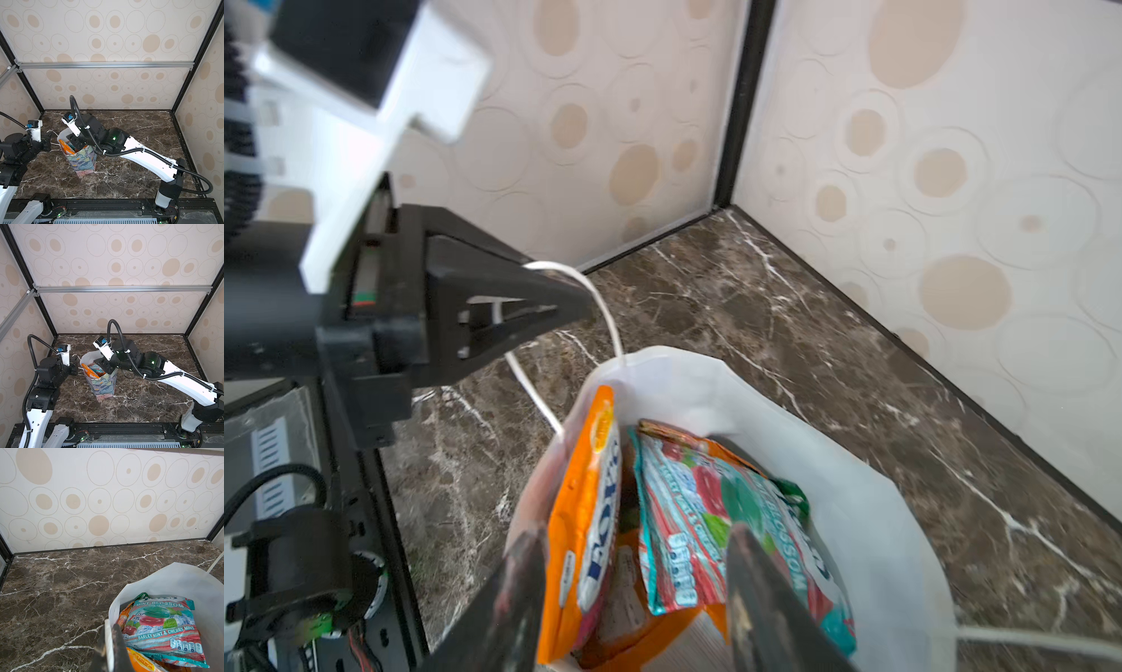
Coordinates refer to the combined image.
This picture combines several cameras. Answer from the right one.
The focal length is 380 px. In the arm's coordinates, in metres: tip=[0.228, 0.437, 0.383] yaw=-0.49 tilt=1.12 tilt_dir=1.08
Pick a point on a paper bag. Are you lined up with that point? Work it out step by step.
Paper bag: pixel (855, 494)
Spot straight below the gripper: (632, 605)
Gap right in the picture ≈ 0.140 m
Gap up in the picture ≈ 0.048 m
Picture right, in the arm's axes = (cos(yaw), sin(yaw)) = (cos(-0.49), sin(-0.49)) = (0.882, -0.471)
Picture up, in the arm's axes = (-sin(yaw), cos(yaw)) = (0.471, 0.882)
Move = gap right × picture right + gap up × picture up = 0.140 × (0.882, -0.471) + 0.048 × (0.471, 0.882) = (0.146, -0.024) m
Goal = tip + move = (0.228, 0.437) + (0.146, -0.024) = (0.374, 0.413) m
Length of the move = √(0.146² + (-0.024)²) = 0.148 m
Lined up (within 0.02 m)? 0.148 ≥ 0.02, so no
